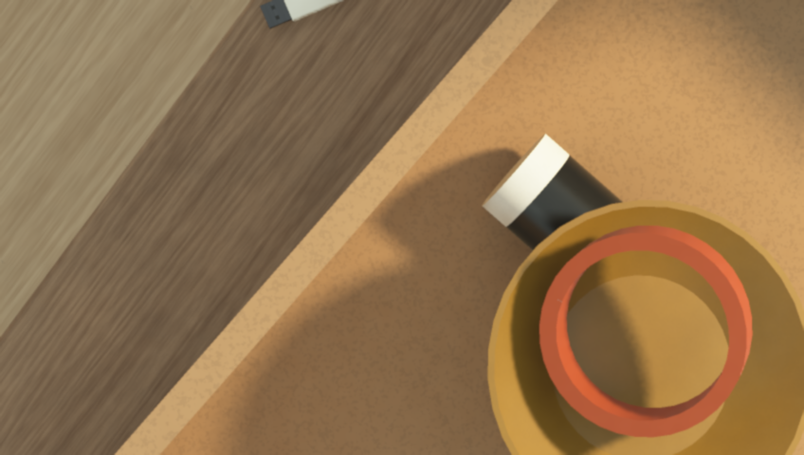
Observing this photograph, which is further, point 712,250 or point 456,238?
point 456,238

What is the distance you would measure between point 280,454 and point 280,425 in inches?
0.57

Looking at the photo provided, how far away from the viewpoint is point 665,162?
0.90 metres

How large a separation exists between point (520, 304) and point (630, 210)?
66 mm

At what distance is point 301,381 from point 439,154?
13.0 centimetres

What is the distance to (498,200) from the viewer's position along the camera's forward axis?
2.822ft

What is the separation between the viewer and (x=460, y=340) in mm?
902

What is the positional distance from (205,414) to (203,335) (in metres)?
0.04

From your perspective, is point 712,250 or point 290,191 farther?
point 290,191

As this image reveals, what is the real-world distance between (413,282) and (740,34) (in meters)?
0.20

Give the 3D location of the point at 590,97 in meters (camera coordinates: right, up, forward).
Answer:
(0.092, 0.064, 0.897)

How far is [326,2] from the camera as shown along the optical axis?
0.89 meters

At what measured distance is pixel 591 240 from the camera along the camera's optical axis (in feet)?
2.74

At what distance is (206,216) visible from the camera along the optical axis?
0.90 m

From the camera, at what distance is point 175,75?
1806mm

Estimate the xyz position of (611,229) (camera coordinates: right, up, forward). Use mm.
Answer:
(95, -1, 836)

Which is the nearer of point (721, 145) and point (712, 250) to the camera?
point (712, 250)

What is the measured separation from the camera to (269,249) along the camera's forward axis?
0.90 metres

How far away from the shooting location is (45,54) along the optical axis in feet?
5.92

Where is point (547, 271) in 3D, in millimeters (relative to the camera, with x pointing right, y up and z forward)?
(66, -20, 831)

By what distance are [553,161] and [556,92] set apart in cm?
5.3
